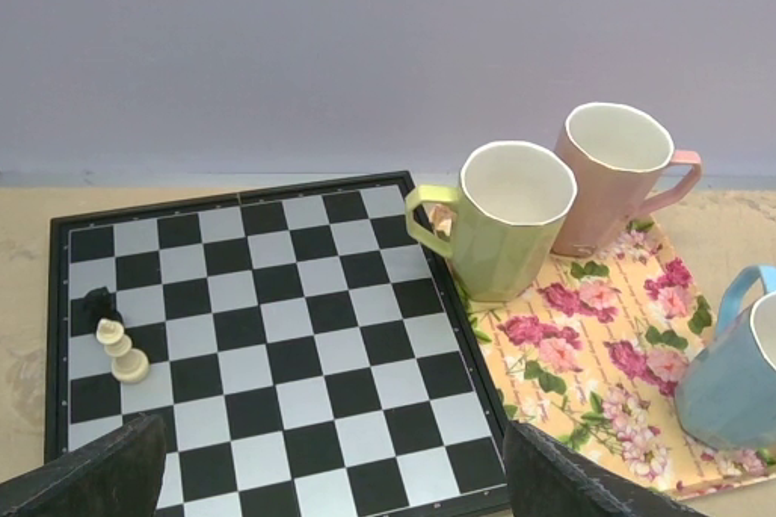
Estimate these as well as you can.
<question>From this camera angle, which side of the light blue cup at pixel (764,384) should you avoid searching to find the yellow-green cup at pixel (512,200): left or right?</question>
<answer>Right</answer>
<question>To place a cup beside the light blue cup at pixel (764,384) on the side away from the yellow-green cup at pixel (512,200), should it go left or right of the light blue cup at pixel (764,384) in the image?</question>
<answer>Right</answer>
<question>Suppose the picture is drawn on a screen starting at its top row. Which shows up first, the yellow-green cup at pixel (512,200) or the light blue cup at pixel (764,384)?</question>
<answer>The yellow-green cup</answer>
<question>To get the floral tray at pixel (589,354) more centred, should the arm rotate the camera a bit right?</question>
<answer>Yes</answer>
